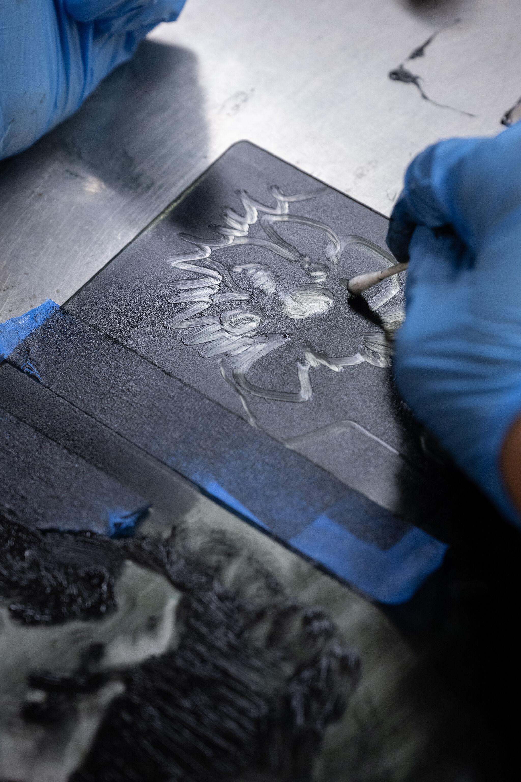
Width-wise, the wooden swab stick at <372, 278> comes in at 0.005 m.
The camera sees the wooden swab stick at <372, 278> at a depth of 0.310 m.
